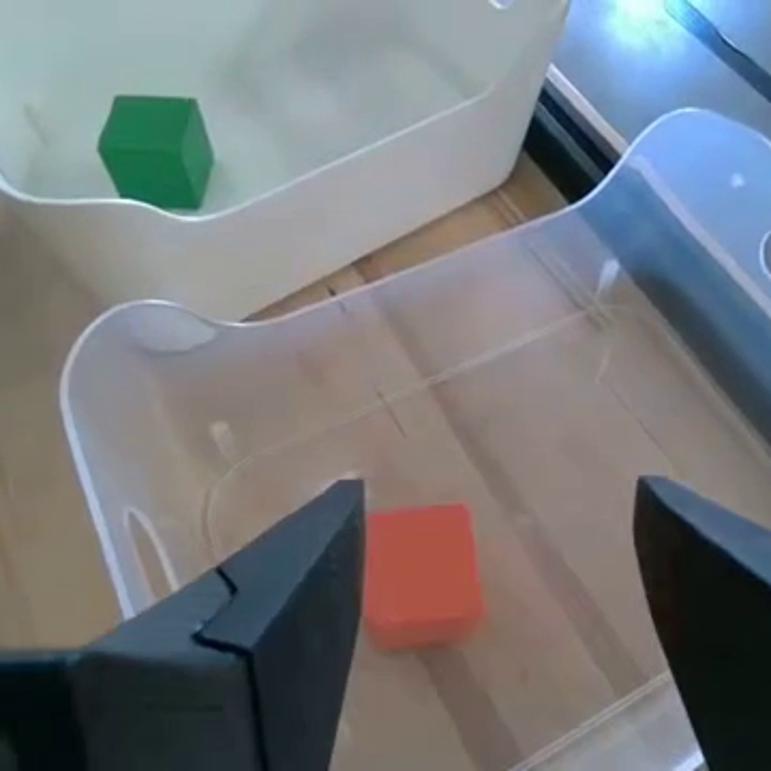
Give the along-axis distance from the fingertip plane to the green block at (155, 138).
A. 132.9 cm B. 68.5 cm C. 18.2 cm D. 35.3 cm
C
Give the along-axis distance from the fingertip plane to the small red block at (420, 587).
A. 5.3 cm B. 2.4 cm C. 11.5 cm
A
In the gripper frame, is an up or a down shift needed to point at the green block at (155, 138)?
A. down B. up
B
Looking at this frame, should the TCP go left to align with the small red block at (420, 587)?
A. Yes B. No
A
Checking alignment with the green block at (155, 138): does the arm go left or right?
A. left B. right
A
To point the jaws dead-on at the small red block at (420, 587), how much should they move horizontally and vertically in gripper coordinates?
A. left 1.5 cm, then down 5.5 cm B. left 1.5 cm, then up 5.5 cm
A
